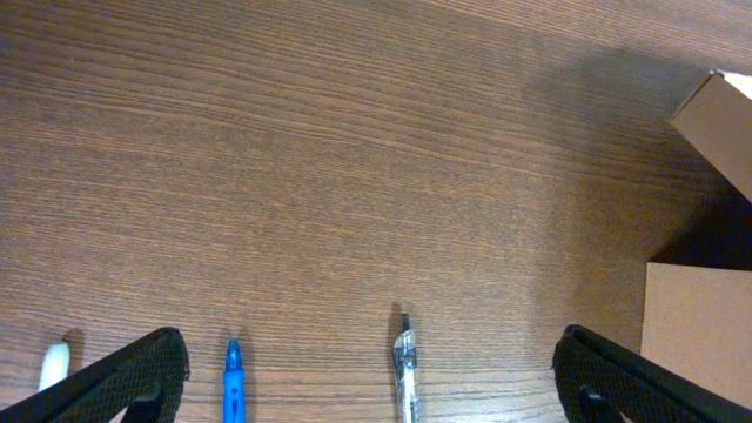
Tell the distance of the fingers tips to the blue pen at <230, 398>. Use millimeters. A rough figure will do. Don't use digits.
one hundred sixty millimetres

